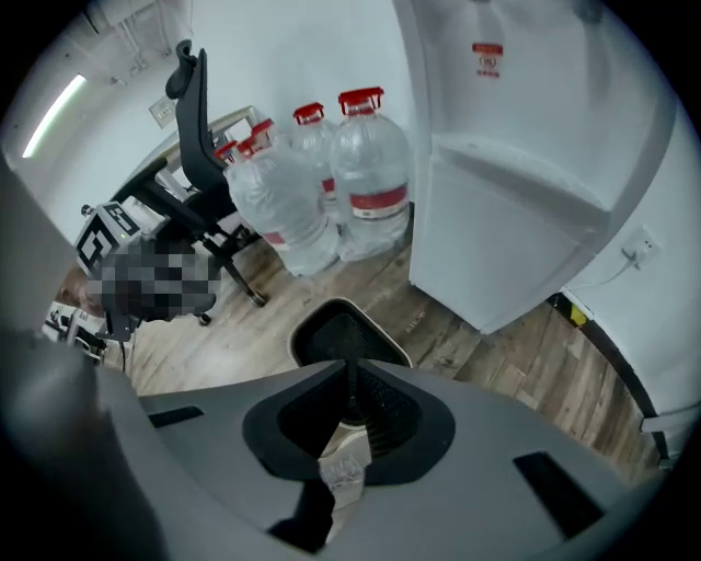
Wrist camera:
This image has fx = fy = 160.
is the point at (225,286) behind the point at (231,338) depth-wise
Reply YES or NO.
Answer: YES
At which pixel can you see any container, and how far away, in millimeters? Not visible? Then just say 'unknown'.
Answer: (341,328), 391 millimetres
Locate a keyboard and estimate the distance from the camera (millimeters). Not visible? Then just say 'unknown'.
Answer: unknown
